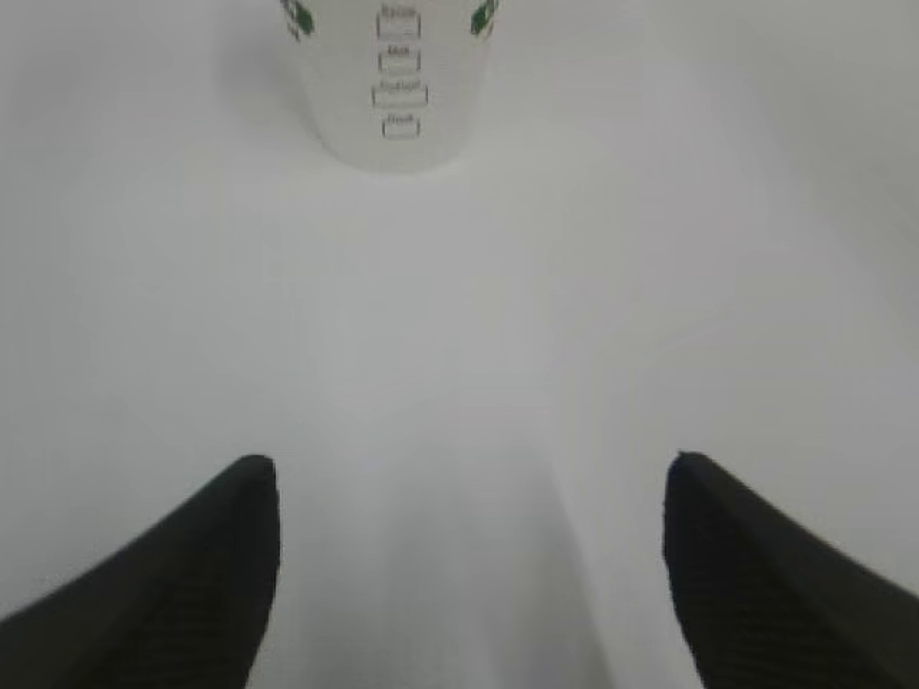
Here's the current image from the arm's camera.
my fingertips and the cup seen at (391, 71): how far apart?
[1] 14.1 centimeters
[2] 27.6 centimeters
[1]
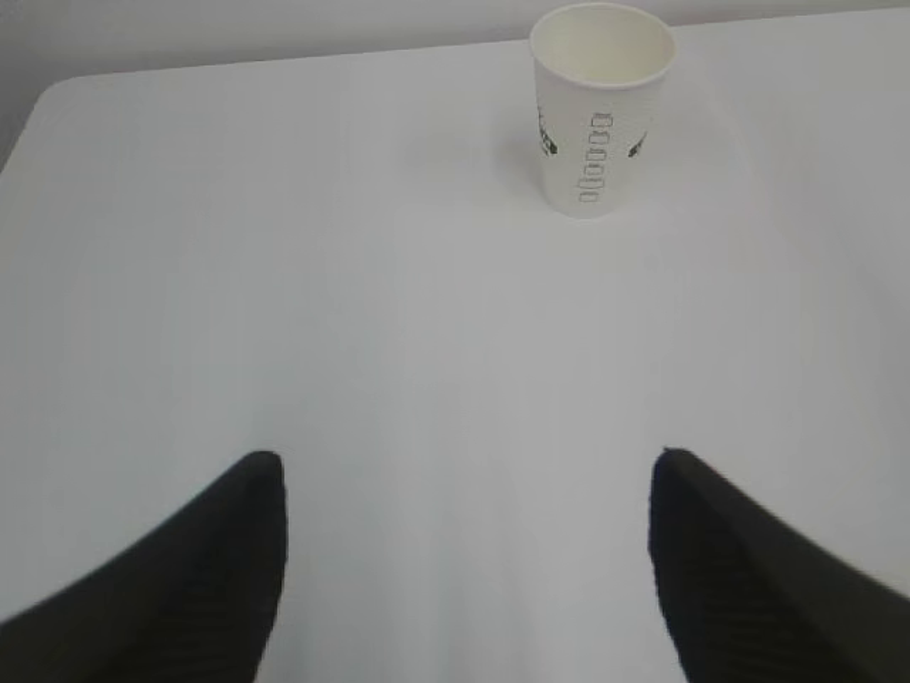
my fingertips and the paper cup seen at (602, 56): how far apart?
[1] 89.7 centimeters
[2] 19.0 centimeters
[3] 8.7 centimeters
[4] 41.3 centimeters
[4]
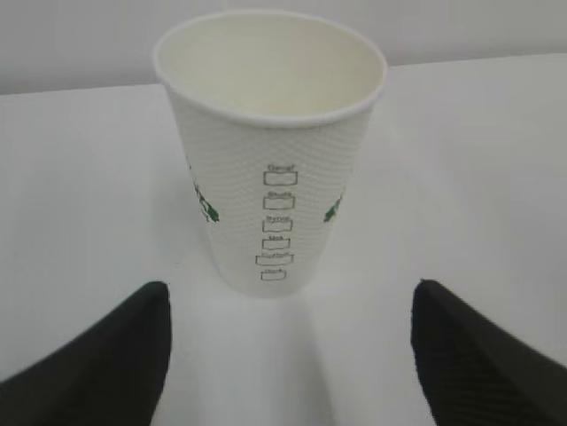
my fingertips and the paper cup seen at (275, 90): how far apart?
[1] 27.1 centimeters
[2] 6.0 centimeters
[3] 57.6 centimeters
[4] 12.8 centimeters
[4]
